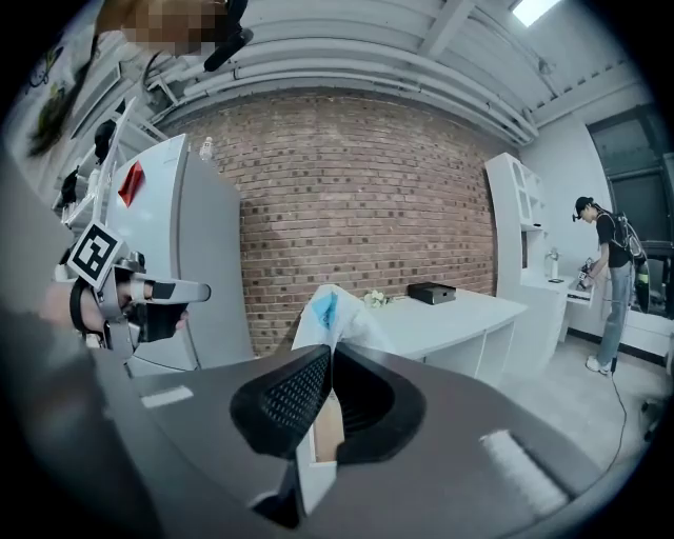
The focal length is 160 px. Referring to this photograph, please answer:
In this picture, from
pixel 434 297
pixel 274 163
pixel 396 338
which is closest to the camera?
pixel 396 338

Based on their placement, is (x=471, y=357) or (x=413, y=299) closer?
(x=471, y=357)

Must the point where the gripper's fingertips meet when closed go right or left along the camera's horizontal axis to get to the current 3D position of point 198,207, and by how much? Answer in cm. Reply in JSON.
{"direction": "left", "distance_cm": 53.4}

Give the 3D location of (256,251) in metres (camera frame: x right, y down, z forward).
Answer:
(-0.515, -0.109, 0.961)

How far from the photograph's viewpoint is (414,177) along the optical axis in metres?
1.024

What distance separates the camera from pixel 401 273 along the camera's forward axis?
1064 millimetres

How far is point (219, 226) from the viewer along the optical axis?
0.657 m

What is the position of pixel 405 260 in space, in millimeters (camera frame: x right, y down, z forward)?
(492, -51, 1060)

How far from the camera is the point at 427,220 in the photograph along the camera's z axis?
3.464 feet

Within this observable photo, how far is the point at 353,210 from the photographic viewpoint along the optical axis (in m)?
1.000

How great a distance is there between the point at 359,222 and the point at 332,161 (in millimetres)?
466

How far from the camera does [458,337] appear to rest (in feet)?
1.565

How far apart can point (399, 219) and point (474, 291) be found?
0.972 metres

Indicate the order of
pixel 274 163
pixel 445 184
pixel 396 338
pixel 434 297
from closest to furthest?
pixel 396 338 < pixel 434 297 < pixel 274 163 < pixel 445 184

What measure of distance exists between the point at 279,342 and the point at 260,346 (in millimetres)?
151

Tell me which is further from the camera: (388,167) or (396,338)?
(388,167)

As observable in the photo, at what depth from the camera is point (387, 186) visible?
1010 mm

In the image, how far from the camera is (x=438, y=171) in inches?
40.91

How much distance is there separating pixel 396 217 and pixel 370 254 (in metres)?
0.323

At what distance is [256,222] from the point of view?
3.106 feet

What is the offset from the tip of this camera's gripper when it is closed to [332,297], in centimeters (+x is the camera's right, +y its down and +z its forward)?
(0.4, -3.3, 0.1)

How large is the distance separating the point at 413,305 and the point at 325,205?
0.820m

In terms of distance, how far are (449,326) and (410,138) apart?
137.0 cm

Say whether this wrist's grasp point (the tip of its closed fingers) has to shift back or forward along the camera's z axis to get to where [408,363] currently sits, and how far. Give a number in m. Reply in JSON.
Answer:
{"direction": "back", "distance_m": 0.035}

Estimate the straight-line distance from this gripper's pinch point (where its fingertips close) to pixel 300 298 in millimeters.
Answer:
942

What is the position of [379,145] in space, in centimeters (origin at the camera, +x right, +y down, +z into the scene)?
(32.3, -90.4, 98.2)

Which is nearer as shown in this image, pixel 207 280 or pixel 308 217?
pixel 207 280
